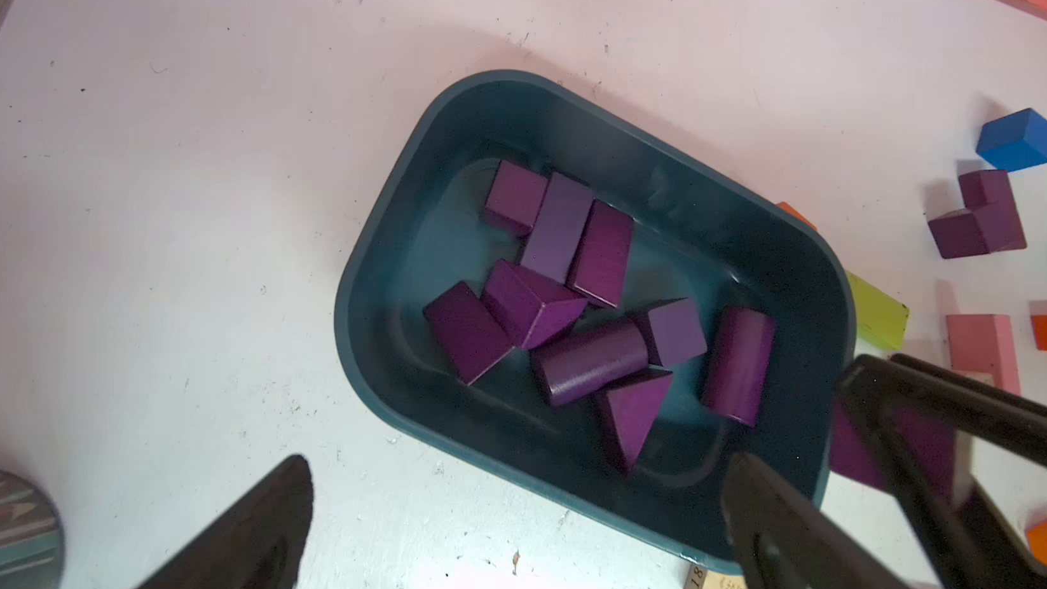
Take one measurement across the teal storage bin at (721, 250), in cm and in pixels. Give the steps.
True size ≈ 16.3 cm
Edge pixels: (532, 490), (689, 157)
Size in pixels = √((689 − 532)² + (490 − 157)²) = 368 px
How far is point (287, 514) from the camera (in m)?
0.086
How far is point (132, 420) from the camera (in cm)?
21.0
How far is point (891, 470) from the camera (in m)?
0.126
